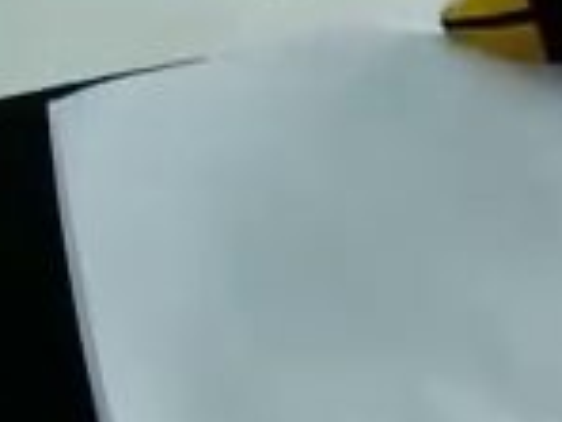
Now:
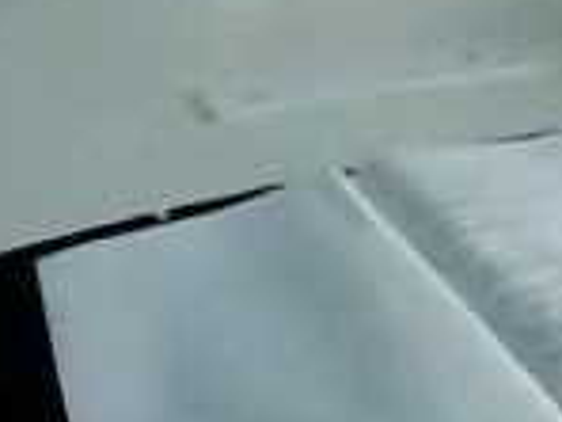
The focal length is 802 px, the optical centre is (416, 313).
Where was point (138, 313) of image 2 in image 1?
[188, 155]
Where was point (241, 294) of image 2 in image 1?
[339, 137]
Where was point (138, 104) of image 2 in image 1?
out of view
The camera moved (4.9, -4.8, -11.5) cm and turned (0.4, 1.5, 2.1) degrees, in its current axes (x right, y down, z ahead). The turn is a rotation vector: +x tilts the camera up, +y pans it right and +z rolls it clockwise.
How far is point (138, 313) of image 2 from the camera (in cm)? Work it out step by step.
In image 1: (188, 155)
Lens distortion: too large to triangulate
Estimated depth ≈ 37.1 cm
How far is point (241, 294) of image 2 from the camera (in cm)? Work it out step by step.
In image 1: (339, 137)
Lens distortion: small
Corrected for the turn = (339, 137) rotated by (-0.4, -1.5, -2.1) degrees = (312, 146)
Parallax in y = 146 - 294 = -148 px
Pixels from centre = 146 - 313 = -167 px
Depth = (focal length · move down - pixels from centre · move ahead) / parallax = (802 · (-4.8) - (-167) · (-11.5)) / (-148) = (-3849.6 - 1920.5) / (-148) = -5770.1 / (-148) = 39.0 cm
